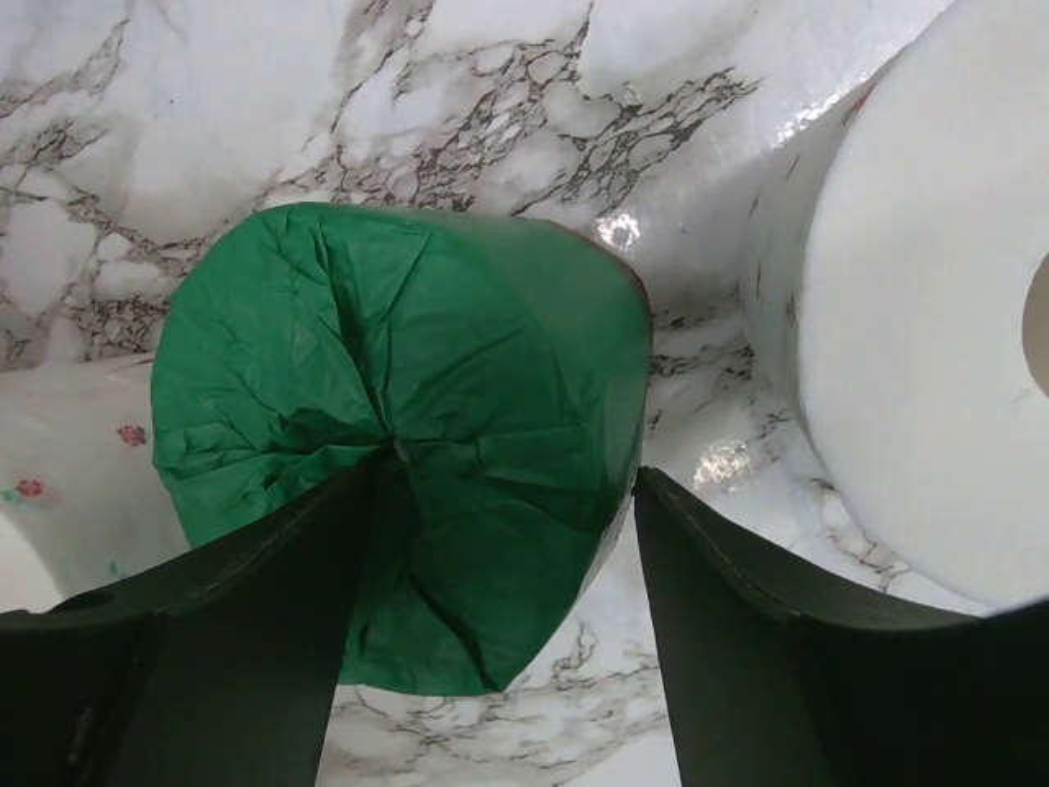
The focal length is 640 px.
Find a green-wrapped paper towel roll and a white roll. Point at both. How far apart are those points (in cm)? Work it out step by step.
Green-wrapped paper towel roll: at (476, 348), depth ≈ 12.4 cm
White roll: at (897, 253), depth ≈ 10.1 cm
Offset across the image ≈ 7.0 cm
Depth offset = 12.4 − 10.1 = 2.3 cm
Total distance = √(offset across the image² + depth offset²) = √(7.0² + 2.3²) = 7.4 cm
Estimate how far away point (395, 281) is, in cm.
12.3
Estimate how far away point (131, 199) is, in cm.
25.8
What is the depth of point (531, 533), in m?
0.130
